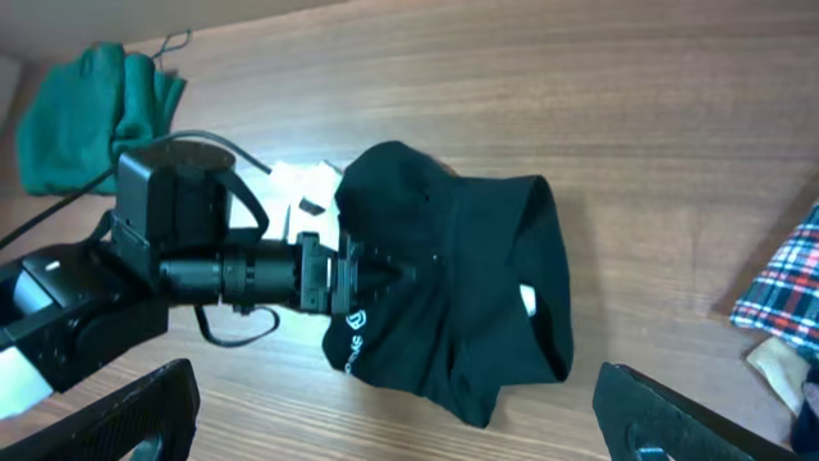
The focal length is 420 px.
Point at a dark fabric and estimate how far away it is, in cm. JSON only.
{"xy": [444, 343], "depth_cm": 39.2}
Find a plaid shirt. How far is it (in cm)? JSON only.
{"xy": [777, 306], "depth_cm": 31.0}
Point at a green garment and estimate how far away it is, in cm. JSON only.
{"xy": [106, 101], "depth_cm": 62.6}
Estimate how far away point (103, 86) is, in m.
0.640
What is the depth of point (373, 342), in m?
0.407
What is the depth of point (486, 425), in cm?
37.6
